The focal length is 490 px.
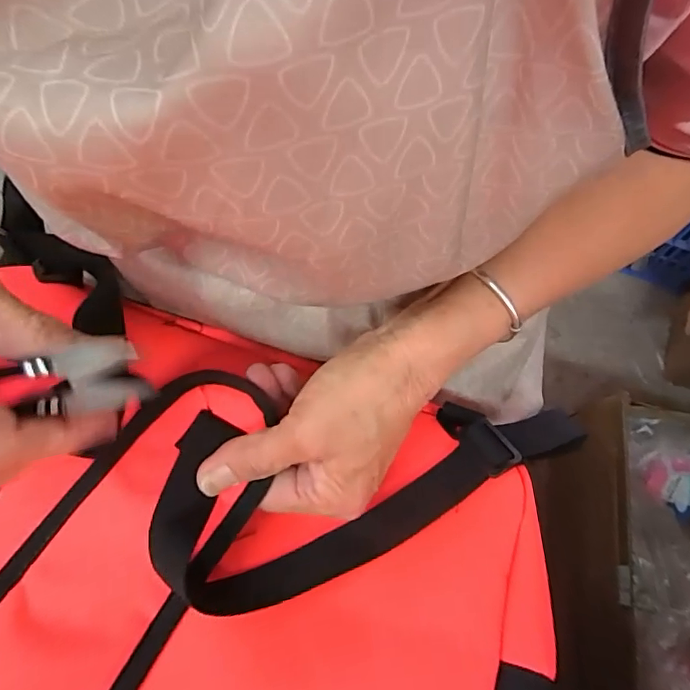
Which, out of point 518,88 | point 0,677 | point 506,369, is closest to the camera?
point 518,88

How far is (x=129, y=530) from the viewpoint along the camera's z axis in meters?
0.250

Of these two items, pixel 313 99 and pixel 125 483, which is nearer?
pixel 313 99

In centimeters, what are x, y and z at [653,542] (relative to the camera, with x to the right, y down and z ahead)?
(44.3, 27.7, 68.6)

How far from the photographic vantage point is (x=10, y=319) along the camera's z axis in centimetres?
19.3

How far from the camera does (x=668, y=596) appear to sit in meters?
0.649

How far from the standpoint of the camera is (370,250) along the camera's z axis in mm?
172

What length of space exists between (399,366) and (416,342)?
0.046 ft

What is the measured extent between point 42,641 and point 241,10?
9.98 inches

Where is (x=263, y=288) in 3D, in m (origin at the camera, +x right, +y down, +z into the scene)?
(-0.037, -0.028, 0.234)

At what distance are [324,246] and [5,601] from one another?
0.685 ft

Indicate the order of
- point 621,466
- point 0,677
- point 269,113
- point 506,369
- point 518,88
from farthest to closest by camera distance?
point 621,466, point 506,369, point 0,677, point 518,88, point 269,113

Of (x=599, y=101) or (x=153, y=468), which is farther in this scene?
(x=153, y=468)

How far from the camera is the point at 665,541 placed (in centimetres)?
68.0

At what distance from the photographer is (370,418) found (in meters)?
0.227

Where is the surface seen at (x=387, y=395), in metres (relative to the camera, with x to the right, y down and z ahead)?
(0.021, 0.022, 0.229)

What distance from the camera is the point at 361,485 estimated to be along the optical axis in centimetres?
24.0

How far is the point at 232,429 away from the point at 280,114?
0.172 meters

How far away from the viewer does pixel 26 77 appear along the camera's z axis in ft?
0.402

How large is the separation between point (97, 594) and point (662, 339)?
1.153 metres

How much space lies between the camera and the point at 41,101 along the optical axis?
0.122 meters

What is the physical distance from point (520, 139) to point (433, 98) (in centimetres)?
4.2

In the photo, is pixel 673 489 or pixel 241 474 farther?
pixel 673 489
